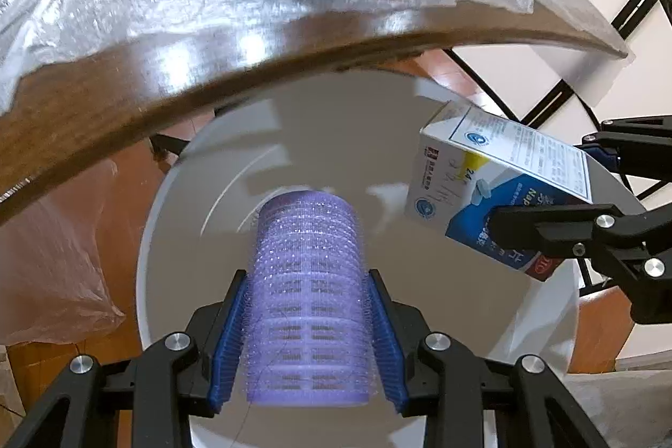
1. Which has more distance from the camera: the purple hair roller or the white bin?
The white bin.
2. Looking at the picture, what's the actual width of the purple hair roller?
1.4 inches.
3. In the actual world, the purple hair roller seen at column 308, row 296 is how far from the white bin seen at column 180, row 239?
3.4 inches.
